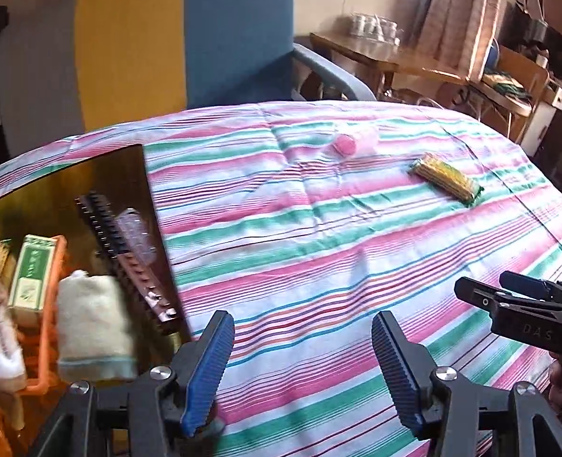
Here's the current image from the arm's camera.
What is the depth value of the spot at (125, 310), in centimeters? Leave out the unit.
16.1

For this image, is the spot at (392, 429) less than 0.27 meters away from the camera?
Yes

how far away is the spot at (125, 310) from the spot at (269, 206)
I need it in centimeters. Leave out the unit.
17.9

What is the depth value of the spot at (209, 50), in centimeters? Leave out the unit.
79.1

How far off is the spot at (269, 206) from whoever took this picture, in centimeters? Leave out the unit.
29.9

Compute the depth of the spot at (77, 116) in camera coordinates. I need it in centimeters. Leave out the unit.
75.6

